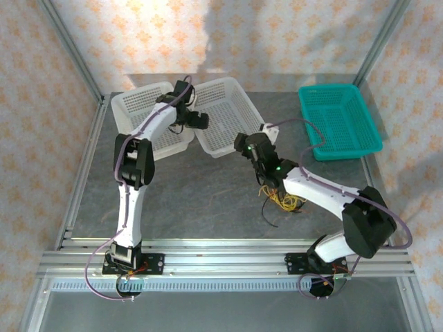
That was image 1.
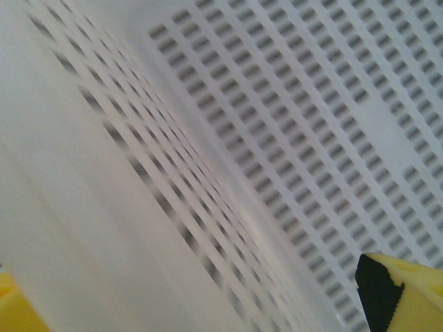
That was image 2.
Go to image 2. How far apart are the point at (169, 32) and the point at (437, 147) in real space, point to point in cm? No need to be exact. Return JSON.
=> {"value_cm": 17}
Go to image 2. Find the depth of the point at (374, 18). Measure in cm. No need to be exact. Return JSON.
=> {"value_cm": 16}
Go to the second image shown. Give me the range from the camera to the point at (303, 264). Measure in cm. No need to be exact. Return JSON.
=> {"value_cm": 16}
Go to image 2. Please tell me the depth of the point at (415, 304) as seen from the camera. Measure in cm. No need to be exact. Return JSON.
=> {"value_cm": 7}
